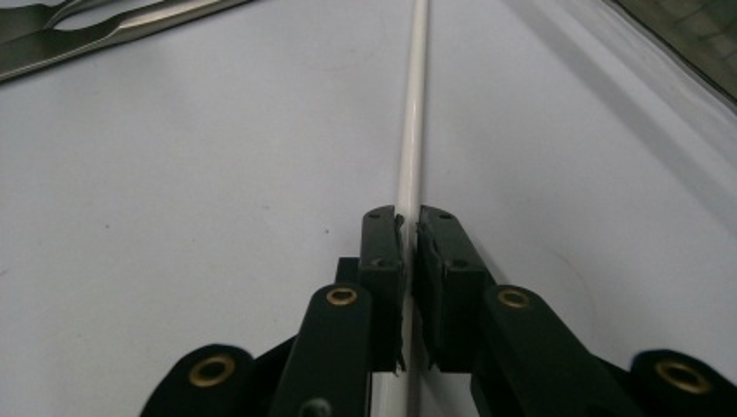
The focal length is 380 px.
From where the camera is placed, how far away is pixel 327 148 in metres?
0.13

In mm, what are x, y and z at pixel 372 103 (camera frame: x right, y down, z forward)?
(2, -38, 135)

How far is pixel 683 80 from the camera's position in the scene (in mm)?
126

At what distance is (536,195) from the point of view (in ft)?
0.38

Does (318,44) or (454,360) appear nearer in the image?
(454,360)

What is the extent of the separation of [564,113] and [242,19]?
5.18 inches

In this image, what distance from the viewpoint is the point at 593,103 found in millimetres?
126

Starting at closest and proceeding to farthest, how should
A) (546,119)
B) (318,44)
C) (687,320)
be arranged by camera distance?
(687,320) < (546,119) < (318,44)

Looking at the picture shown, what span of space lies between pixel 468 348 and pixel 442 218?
3.2cm

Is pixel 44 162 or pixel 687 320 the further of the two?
pixel 44 162

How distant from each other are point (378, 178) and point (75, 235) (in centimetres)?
10.4

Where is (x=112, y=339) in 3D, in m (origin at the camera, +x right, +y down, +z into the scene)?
(-0.077, 0.039, 0.112)

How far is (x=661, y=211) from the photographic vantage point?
0.362 ft

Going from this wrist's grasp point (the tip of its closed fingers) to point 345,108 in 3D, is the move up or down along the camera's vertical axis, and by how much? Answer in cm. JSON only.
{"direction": "up", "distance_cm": 4.2}

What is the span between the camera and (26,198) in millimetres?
134

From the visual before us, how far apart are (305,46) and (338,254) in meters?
0.09

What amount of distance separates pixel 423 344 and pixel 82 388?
100mm

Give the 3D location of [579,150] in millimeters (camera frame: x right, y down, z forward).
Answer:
(68, -19, 120)

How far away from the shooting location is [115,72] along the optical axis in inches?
6.04

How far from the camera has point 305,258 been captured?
0.381ft

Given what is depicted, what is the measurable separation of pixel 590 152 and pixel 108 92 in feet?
0.59

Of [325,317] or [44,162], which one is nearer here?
[325,317]

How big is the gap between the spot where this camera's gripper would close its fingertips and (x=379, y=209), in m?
0.01

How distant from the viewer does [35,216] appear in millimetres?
131

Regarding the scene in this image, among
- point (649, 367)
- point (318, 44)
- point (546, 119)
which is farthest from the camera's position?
point (318, 44)

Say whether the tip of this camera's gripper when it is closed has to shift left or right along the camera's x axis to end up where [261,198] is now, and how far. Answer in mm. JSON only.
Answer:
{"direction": "left", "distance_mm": 44}

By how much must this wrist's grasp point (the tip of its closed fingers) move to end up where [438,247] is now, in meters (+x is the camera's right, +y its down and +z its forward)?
(0.006, 0.001, -0.035)
